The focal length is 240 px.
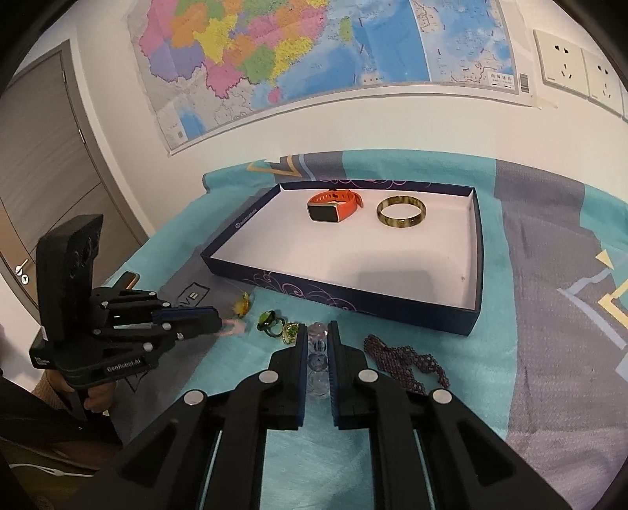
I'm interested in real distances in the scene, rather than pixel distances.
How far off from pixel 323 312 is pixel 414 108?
1.047 feet

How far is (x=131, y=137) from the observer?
689 mm

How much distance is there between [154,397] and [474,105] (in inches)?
20.77

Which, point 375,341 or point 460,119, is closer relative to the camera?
point 375,341

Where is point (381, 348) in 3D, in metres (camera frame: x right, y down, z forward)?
(0.048, 0.056, 0.165)

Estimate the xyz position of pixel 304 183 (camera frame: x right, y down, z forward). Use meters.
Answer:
(-0.017, -0.138, 0.358)

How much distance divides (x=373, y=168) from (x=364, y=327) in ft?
0.929

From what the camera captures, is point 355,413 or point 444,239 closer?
point 355,413

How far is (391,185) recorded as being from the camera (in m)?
0.291

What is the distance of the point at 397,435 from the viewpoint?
0.162ft

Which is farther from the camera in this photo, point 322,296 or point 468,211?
point 468,211

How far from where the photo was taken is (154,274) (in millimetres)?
347

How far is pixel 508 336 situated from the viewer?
13.6cm

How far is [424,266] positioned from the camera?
0.691ft

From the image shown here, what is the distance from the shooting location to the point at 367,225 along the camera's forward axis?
0.912 feet

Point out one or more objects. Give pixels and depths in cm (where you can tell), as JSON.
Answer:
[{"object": "purple bead bracelet", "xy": [404, 363]}, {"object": "map", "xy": [314, 59]}, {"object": "orange watch", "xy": [334, 206], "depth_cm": 28.3}, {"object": "green-stone ring", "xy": [269, 320]}, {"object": "brown bangle", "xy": [401, 212]}, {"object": "door", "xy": [39, 177]}]

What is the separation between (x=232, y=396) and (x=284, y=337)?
0.431 feet

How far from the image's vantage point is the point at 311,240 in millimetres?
286
